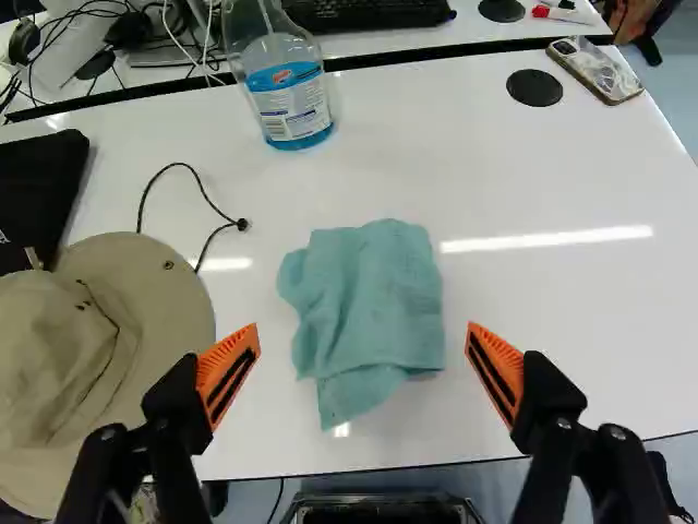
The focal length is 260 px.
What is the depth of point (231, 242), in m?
0.359
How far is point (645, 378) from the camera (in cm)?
26.9
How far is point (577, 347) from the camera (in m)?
0.286
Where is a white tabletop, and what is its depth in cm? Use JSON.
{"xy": [577, 329], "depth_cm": 29.3}
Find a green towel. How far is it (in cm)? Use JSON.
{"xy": [366, 288], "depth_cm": 27.8}
